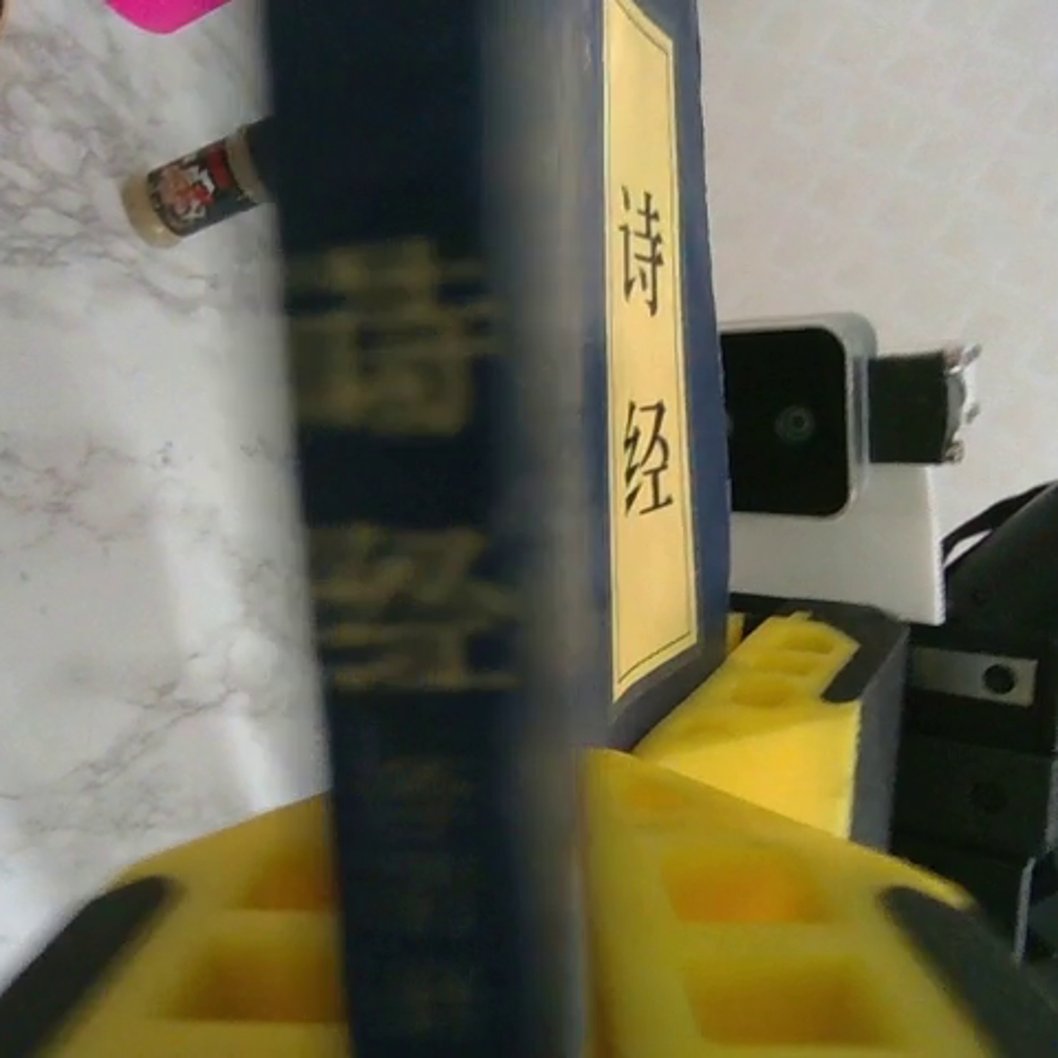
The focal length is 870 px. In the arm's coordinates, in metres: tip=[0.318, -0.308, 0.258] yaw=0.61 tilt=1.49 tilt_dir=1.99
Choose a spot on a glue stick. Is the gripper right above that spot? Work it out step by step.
Glue stick: at (210, 184)
Spot straight below the gripper: left of the picture
Error right in the picture ≈ 0.004 m
Error up in the picture ≈ 0.394 m
Picture right, in the arm's axes = (cos(yaw), sin(yaw)) = (cos(0.61), sin(0.61)) = (0.820, 0.573)
Picture up, in the arm's axes = (-sin(yaw), cos(yaw)) = (-0.573, 0.820)
Move = error right × picture right + error up × picture up = 0.004 × (0.820, 0.573) + 0.394 × (-0.573, 0.820) = (-0.222, 0.325) m
Target = tip + move = (0.318, -0.308) + (-0.222, 0.325) = (0.096, 0.017) m
Length of the move = √((-0.222)² + 0.325²) = 0.394 m
Lined up (within 0.02 m)? 0.394 ≥ 0.02, so no
